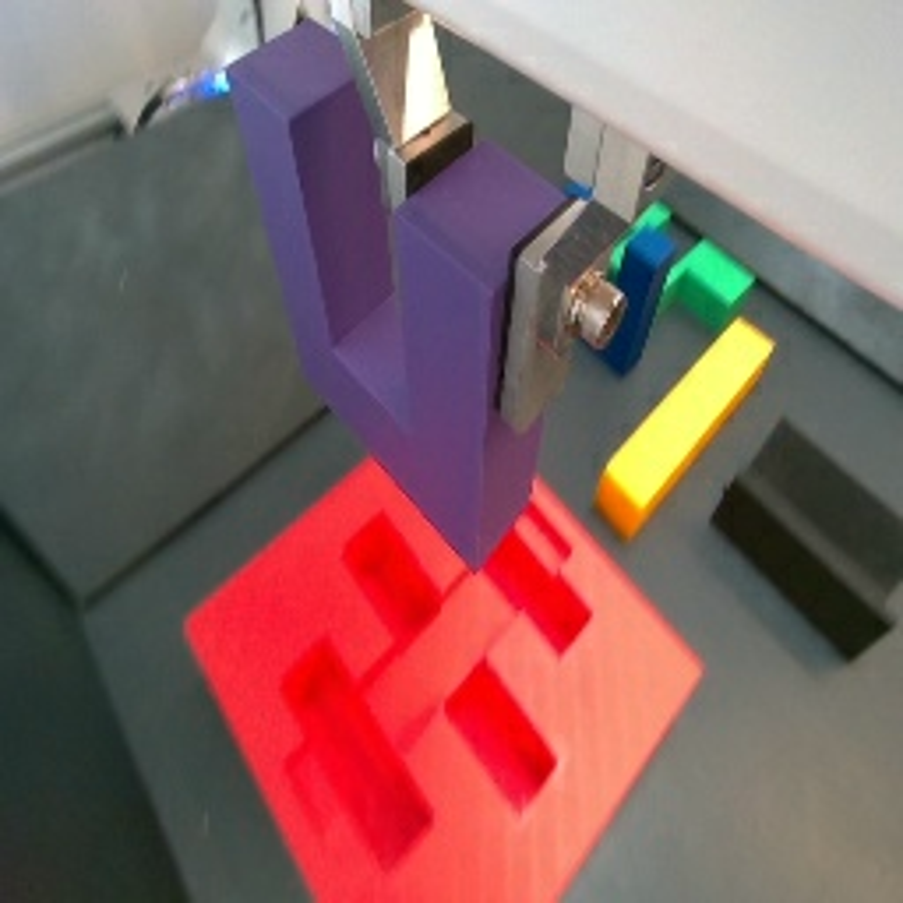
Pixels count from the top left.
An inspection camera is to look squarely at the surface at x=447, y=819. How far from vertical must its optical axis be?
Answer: 0°
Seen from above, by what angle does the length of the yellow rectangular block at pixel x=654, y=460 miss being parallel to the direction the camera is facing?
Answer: 46°
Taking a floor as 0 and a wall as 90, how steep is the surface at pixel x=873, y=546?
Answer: 50°
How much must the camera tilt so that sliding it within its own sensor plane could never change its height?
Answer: 37°
